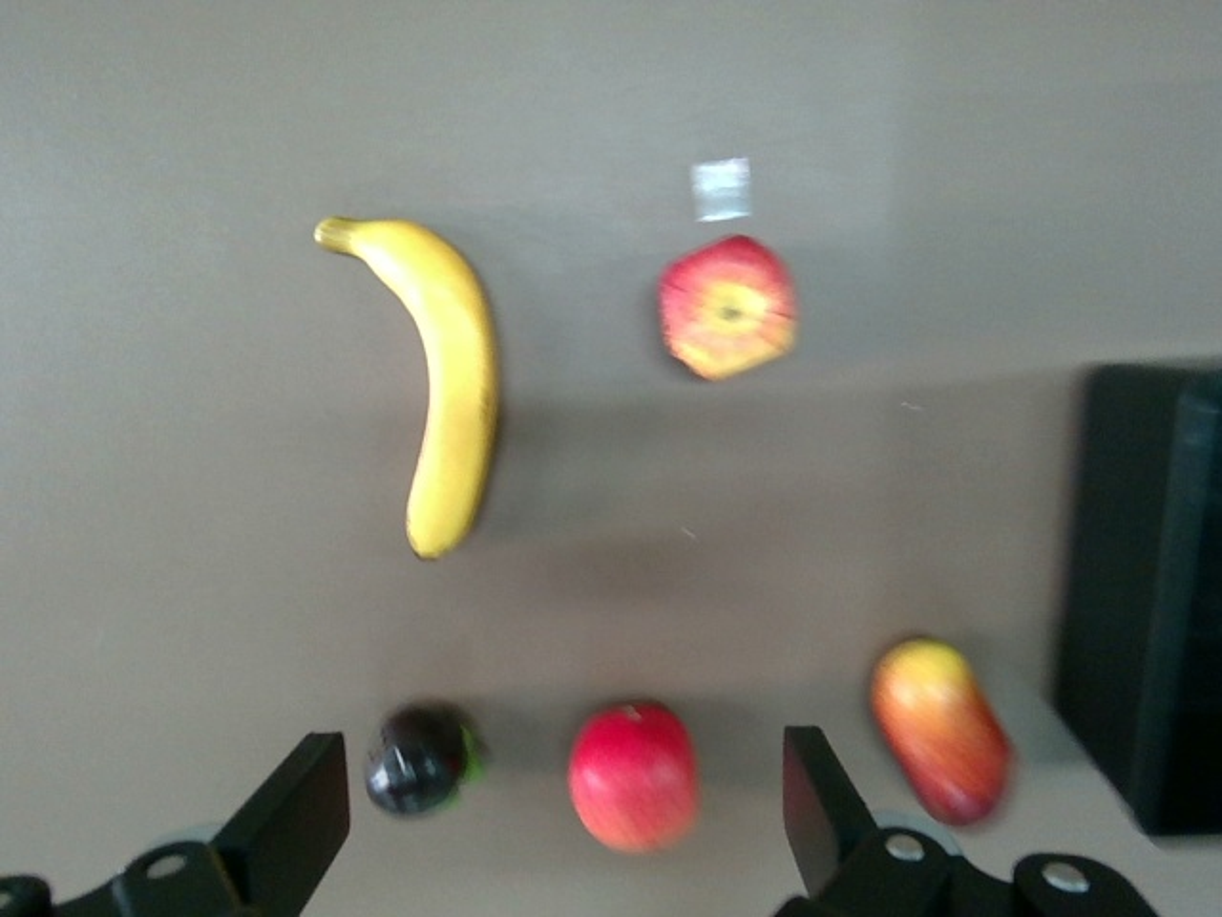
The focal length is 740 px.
- Which way should the camera pan to push the banana further from the centre of the view, right or left?
= right
- If arms enter from the left and right edges of the photo and the nearer arm always does the grasp, should the left arm take the banana?
= yes
